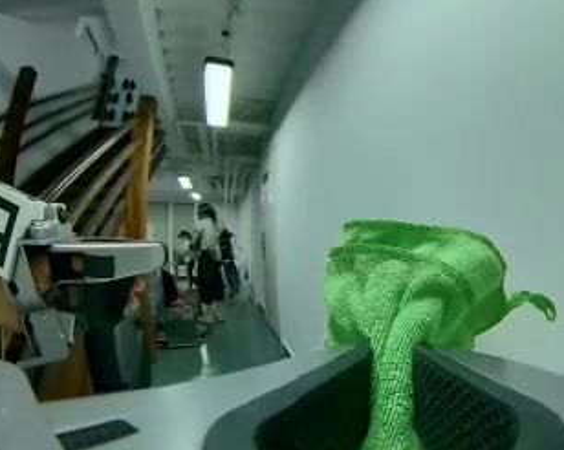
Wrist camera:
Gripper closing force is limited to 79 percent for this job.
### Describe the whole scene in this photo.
A dark gripper holds a green cloth in the foreground, next to a plain pale wall. Behind it, a long room with ceiling lights stretches back to where people are standing. On the left there are wooden posts with long curved pieces between them, and a white and black device.

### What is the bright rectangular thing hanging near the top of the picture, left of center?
It is a ceiling light that is switched on.

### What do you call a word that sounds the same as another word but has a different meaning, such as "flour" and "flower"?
It is called a homophone.

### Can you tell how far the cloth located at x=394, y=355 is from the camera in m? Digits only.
0.10

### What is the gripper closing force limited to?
79 percent

